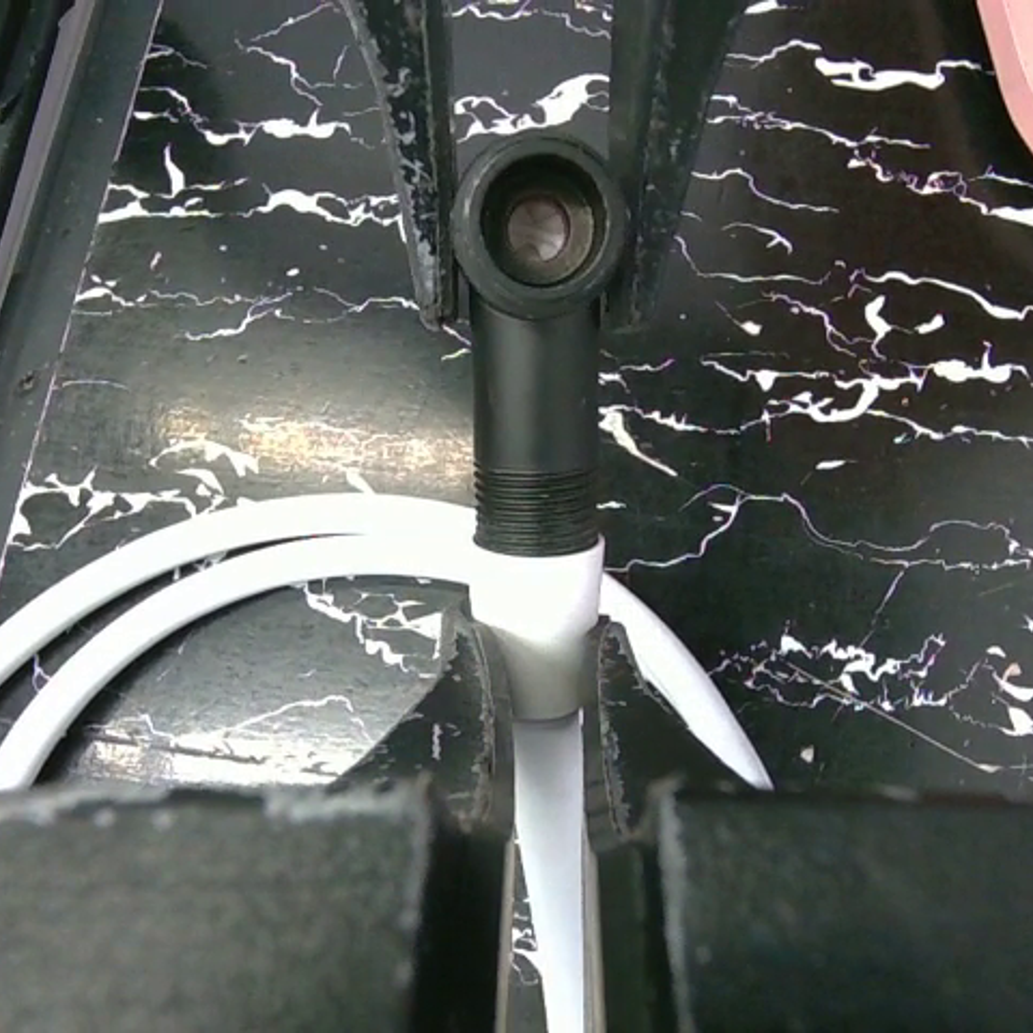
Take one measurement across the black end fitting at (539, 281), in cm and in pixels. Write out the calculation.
Actual size: about 5.9 cm
Edges: (539, 134), (539, 554)
Size in pixels = 554 - 134 = 420 px
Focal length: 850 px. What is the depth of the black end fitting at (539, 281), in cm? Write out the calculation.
Depth = focal length * actual size / size in pixels = 850 * 5.9 / 420 = 11.9 cm
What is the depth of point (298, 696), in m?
0.287
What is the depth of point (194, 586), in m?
0.282
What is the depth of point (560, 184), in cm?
10.8
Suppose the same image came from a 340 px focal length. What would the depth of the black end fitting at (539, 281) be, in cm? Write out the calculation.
Depth = focal length * actual size / size in pixels = 340 * 5.9 / 420 = 4.8 cm
